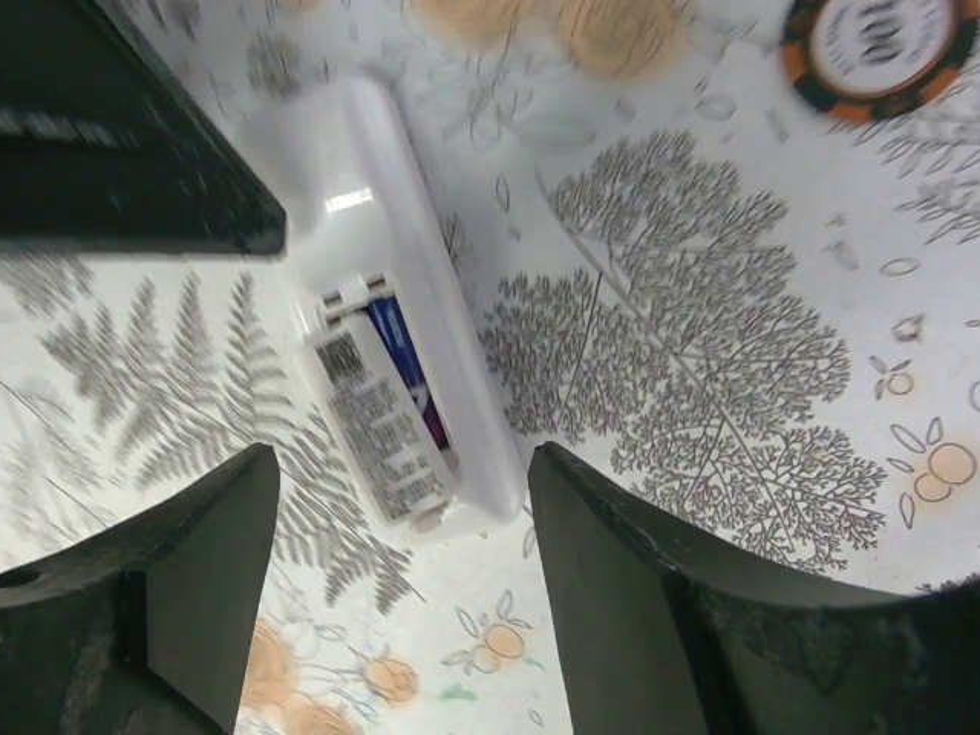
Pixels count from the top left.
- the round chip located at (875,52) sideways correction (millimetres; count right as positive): 109
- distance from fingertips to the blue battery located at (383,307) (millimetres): 47
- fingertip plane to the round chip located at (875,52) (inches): 2.9
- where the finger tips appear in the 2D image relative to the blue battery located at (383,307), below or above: below
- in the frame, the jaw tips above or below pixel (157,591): above
